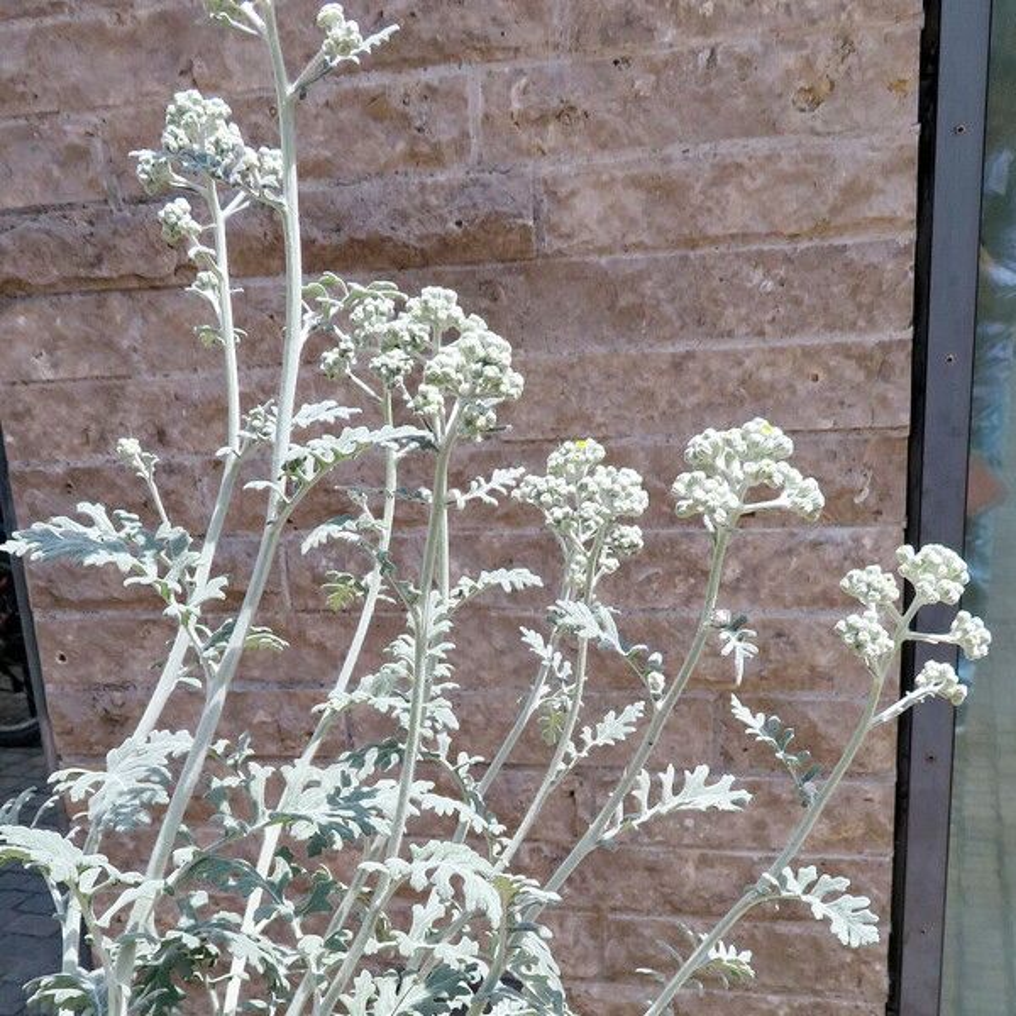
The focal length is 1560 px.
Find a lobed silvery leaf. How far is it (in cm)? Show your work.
Location: (678, 798)
Opposite edges: (603, 833), (747, 791)
Apparent span = sqrt((747 - 603)**2 + (833 - 791)**2) = 150 px
Physical span ~ 8.1 cm
Depth = focal length * physical span / apparent span = 1560 * 8.1 / 150 = 84.2 cm
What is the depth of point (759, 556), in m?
1.098
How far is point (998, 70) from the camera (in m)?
1.049
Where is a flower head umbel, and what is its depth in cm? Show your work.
Location: (419, 347)
Opposite edges: (309, 292), (515, 398)
Apparent span = sqrt((515 - 309)**2 + (398 - 292)**2) = 232 px
Physical span ~ 10.9 cm
Depth = focal length * physical span / apparent span = 1560 * 10.9 / 232 = 73.3 cm
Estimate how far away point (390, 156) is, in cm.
109.4
